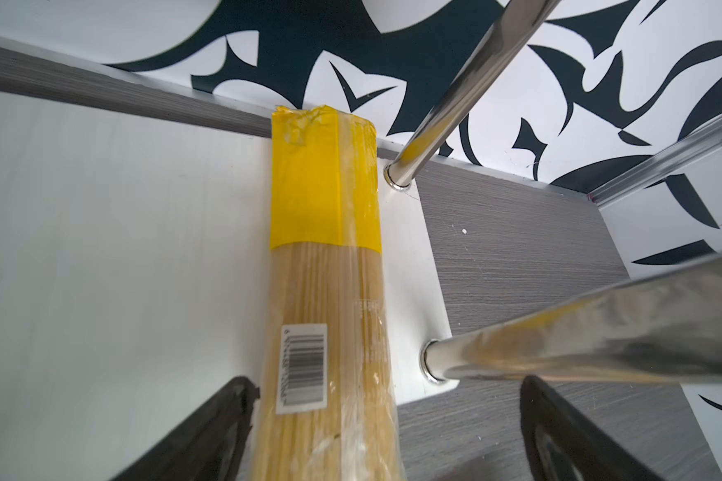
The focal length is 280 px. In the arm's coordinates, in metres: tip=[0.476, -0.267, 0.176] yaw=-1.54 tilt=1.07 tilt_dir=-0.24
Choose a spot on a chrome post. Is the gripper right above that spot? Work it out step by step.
Chrome post: at (511, 31)
Spot straight below the gripper: (328, 401)
Offset right in the picture ~ 0.056 m
Offset up in the picture ~ 0.171 m
Picture right, in the arm's axes = (cos(yaw), sin(yaw)) = (cos(-1.54), sin(-1.54)) = (0.031, -1.000)
Picture up, in the arm's axes = (-sin(yaw), cos(yaw)) = (1.000, 0.031)
Move = offset right * picture right + offset up * picture up = 0.056 * (0.031, -1.000) + 0.171 * (1.000, 0.031) = (0.173, -0.051) m
Target = tip + move = (0.476, -0.267) + (0.173, -0.051) = (0.649, -0.318) m
Distance to move = sqrt(0.173**2 + (-0.051)**2) = 0.180 m
Lined up (within 0.02 m)? 0.180 >= 0.02, so no
